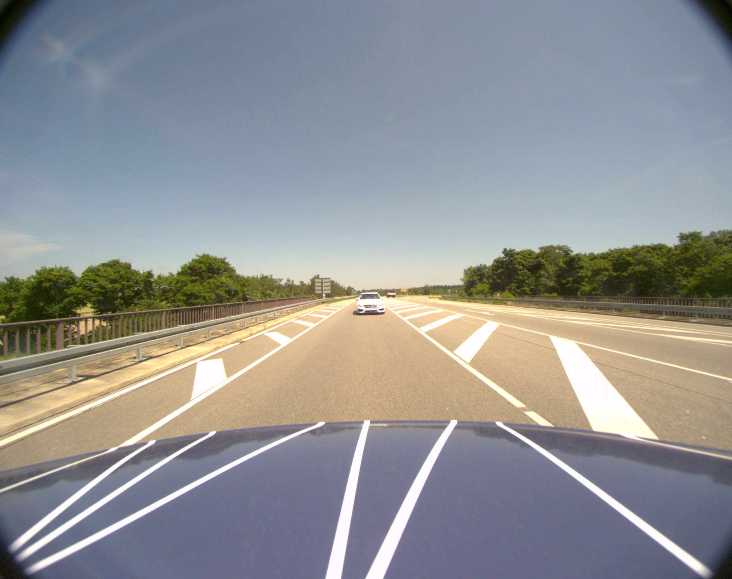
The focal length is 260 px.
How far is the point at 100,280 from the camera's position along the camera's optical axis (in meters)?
34.7

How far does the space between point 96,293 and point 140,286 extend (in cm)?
748

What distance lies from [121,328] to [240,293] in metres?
33.8

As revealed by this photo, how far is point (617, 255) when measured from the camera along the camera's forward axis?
42.7m

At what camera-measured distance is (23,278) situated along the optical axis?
35978mm

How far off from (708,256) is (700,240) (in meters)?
11.1

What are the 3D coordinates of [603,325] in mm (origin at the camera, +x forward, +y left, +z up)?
(11457, -10522, -1492)

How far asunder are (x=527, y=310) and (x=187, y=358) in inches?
865

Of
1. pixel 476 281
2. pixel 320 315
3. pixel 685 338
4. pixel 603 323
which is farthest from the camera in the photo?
pixel 476 281

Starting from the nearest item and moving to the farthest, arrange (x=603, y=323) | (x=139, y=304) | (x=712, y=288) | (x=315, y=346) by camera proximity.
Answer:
(x=315, y=346), (x=603, y=323), (x=712, y=288), (x=139, y=304)

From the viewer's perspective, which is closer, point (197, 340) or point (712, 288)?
point (197, 340)

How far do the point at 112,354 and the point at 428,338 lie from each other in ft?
25.9

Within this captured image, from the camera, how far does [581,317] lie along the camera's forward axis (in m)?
14.8

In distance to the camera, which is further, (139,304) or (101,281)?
(139,304)

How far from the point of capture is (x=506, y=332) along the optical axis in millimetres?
9349

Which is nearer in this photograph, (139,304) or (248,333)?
(248,333)

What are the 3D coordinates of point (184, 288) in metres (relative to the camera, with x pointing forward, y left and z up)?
(37.62, 26.83, 0.57)

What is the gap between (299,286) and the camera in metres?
47.2

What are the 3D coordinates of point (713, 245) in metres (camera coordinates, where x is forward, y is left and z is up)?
(30.48, -41.01, 5.55)

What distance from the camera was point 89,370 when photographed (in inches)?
175

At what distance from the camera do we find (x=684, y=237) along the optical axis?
3843cm

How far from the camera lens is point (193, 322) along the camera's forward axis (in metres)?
9.14

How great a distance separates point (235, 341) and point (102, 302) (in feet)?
133
